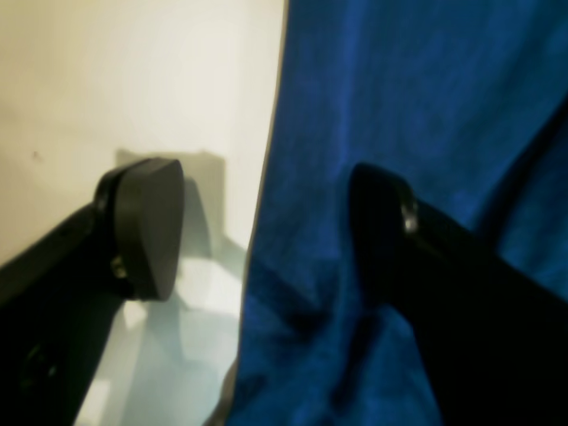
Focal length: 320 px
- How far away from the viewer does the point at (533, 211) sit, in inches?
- 4.9 inches
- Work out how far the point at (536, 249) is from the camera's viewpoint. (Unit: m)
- 0.125 metres
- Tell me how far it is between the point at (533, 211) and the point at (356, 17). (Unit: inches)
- 3.7 inches
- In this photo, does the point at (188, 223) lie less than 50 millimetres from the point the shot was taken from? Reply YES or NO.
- NO
